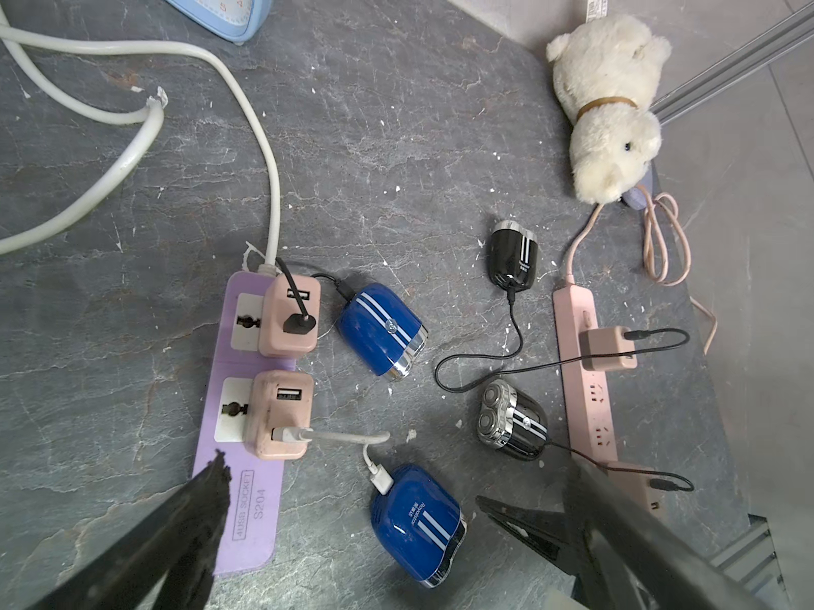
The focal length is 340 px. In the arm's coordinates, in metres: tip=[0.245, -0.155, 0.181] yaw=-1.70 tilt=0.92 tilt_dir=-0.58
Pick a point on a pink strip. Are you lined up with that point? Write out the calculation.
Pink strip: pixel (591, 400)
Where the gripper would land if lowered vertically: (303, 453)
Error right in the picture ≈ 0.326 m
Error up in the picture ≈ 0.030 m
Picture right, in the arm's axes = (cos(yaw), sin(yaw)) = (cos(-1.70), sin(-1.70)) = (-0.129, -0.992)
Picture up, in the arm's axes = (-sin(yaw), cos(yaw)) = (0.992, -0.129)
Move = error right * picture right + error up * picture up = 0.326 * (-0.129, -0.992) + 0.030 * (0.992, -0.129) = (-0.012, -0.327) m
Target = tip + move = (0.245, -0.155) + (-0.012, -0.327) = (0.233, -0.482) m
Distance to move = sqrt((-0.012)^2 + (-0.327)^2) = 0.327 m
Lined up (within 0.02 m)? 0.327 >= 0.02, so no
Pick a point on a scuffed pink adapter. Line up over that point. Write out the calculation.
Scuffed pink adapter: pixel (279, 412)
Where the gripper would land if lowered vertically: (303, 453)
Error right in the picture ≈ -0.013 m
Error up in the picture ≈ 0.018 m
Picture right, in the arm's axes = (cos(yaw), sin(yaw)) = (cos(-1.70), sin(-1.70)) = (-0.129, -0.992)
Picture up, in the arm's axes = (-sin(yaw), cos(yaw)) = (0.992, -0.129)
Move = error right * picture right + error up * picture up = -0.013 * (-0.129, -0.992) + 0.018 * (0.992, -0.129) = (0.020, 0.011) m
Target = tip + move = (0.245, -0.155) + (0.020, 0.011) = (0.265, -0.144) m
Distance to move = sqrt(0.020^2 + 0.011^2) = 0.023 m
Lined up before the move (within 0.02 m)? 0.023 >= 0.02, so no
